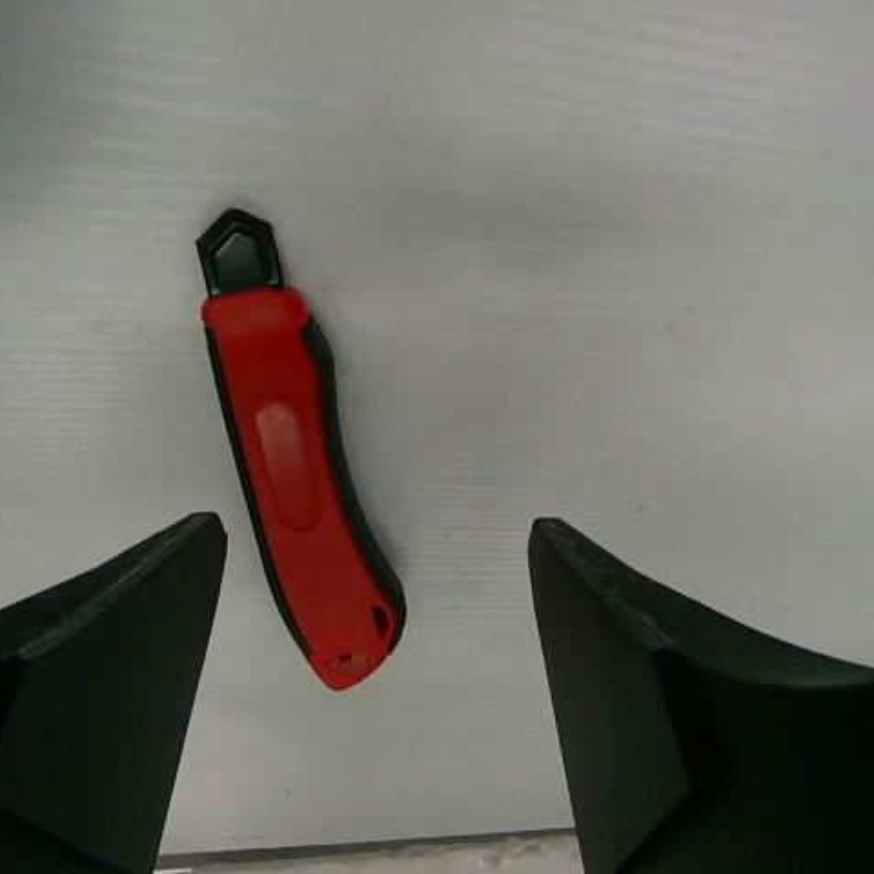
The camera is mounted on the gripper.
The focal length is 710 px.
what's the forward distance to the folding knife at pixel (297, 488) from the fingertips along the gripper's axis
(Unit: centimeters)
The along-axis distance from the fingertips to the folding knife at pixel (297, 488) works out to 3.7 centimetres.
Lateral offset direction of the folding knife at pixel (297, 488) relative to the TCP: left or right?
In this image, the folding knife at pixel (297, 488) sits on the gripper's left.
